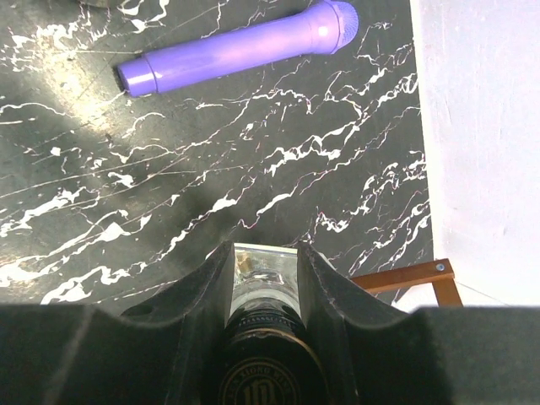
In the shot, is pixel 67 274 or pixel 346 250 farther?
pixel 346 250

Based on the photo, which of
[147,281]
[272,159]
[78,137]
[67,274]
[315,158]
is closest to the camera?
[78,137]

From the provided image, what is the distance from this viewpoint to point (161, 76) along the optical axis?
0.827 feet

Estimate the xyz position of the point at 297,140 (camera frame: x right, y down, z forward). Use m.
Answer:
(0.031, -0.075, 0.381)

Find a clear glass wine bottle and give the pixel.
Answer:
(263,278)

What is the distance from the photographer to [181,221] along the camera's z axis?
0.327m

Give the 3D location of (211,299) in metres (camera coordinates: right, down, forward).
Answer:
(-0.015, 0.024, 0.086)

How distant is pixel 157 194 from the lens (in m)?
0.305

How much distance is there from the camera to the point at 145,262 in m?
0.317

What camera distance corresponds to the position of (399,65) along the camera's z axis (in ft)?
1.464

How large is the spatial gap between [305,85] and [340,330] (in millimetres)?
344

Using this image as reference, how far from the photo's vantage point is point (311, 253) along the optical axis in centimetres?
12.8

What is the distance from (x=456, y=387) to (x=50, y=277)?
0.317m

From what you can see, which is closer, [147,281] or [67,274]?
[67,274]

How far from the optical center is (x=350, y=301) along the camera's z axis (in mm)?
82

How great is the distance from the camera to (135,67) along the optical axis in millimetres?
245

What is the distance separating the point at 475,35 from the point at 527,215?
26.7 cm

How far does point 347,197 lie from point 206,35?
10.75 inches
